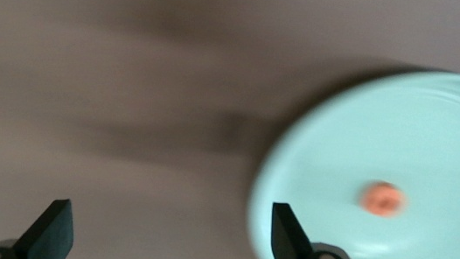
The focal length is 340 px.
- hand-frame displacement to the green plate at <404, 138>: right by 15.0 centimetres, up by 1.8 centimetres, forward by 6.1 centimetres
